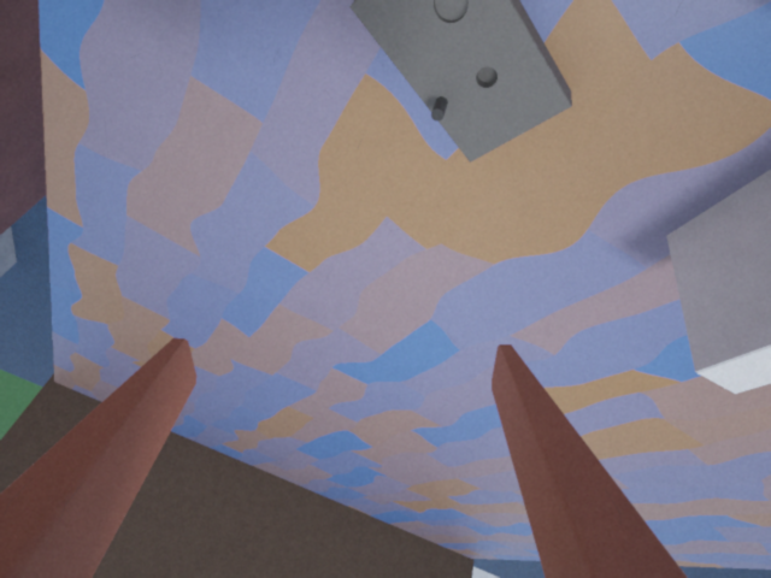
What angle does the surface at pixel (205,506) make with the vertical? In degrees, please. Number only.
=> 0
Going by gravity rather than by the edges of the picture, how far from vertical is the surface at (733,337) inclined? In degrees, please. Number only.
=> 0
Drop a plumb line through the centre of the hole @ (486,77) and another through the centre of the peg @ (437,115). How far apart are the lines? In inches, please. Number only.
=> 1.1
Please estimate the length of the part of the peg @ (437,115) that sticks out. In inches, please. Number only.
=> 0.5
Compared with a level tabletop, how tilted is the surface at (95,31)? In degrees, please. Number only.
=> 0
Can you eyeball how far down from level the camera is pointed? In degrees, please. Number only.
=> 37
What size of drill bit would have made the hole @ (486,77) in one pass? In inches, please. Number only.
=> 0.4
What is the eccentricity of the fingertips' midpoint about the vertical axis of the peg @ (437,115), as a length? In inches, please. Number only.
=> 1.0
